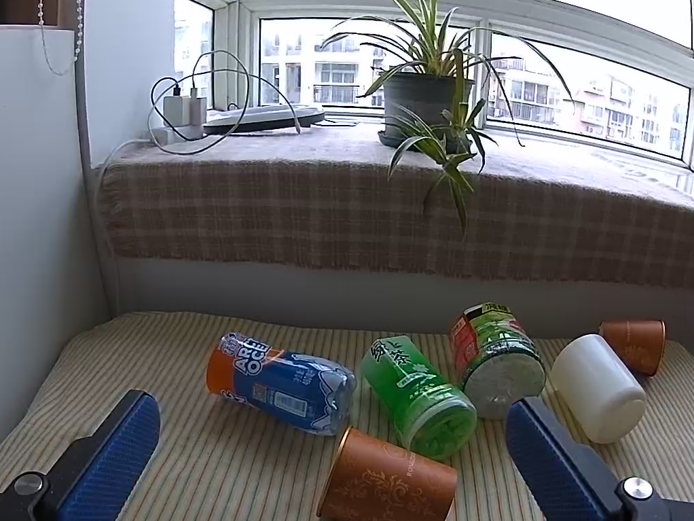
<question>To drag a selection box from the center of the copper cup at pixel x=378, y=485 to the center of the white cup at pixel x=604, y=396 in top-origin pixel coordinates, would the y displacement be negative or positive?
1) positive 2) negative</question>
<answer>2</answer>
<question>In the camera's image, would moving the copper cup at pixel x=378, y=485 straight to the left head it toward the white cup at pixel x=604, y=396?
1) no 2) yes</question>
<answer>1</answer>
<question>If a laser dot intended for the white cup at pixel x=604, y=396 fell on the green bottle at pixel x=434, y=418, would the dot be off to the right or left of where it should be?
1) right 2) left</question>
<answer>2</answer>
